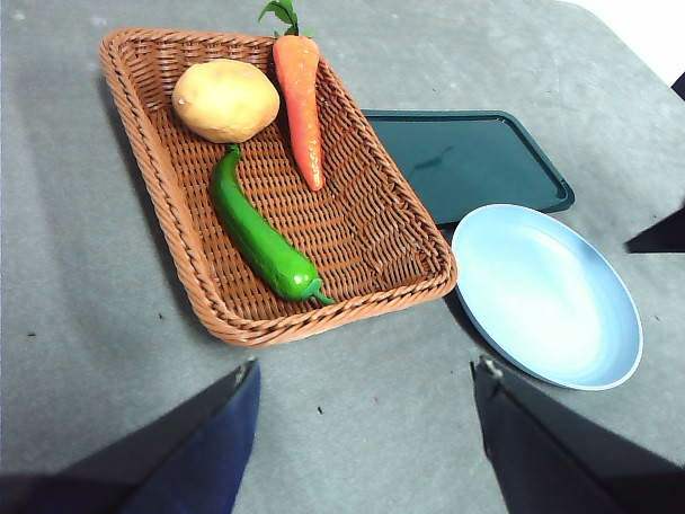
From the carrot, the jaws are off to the right as seen in the photo.
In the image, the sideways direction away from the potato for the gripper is right.
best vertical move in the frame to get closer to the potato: up
